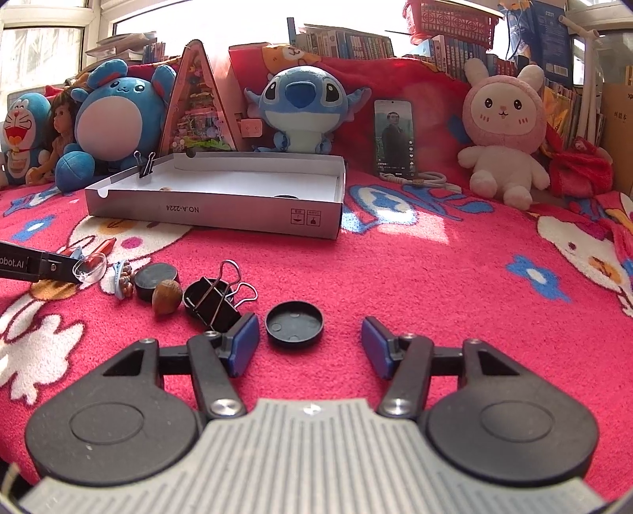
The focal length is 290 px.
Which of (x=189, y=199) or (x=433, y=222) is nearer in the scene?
(x=189, y=199)

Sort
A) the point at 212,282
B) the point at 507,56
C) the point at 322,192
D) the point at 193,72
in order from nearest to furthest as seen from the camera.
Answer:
the point at 212,282 < the point at 322,192 < the point at 193,72 < the point at 507,56

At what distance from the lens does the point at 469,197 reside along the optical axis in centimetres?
39.7

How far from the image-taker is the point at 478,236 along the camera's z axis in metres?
0.286

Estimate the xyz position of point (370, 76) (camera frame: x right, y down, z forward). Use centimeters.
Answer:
(11.2, -33.5, 48.7)

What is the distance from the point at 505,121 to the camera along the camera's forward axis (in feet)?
1.250

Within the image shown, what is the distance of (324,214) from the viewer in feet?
0.829

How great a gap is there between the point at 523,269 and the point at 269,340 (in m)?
0.242

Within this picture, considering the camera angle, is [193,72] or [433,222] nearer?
[433,222]

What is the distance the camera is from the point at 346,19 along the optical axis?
0.591 m

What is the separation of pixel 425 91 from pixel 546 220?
0.322 meters

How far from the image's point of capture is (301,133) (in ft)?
1.467

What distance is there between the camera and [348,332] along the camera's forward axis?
16.2 cm

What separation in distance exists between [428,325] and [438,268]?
0.242 ft

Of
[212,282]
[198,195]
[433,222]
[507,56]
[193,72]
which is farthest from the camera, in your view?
[507,56]

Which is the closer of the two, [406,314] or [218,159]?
[406,314]

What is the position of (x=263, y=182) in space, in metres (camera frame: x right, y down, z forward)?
(-0.069, -0.097, 0.406)

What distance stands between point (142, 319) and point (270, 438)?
149 millimetres

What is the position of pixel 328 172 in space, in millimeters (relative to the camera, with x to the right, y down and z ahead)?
(26, -124, 451)

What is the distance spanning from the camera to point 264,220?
26.0 centimetres

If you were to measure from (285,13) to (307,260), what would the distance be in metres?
0.763

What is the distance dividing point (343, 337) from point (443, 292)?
8.7cm

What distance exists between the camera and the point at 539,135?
36.4 cm
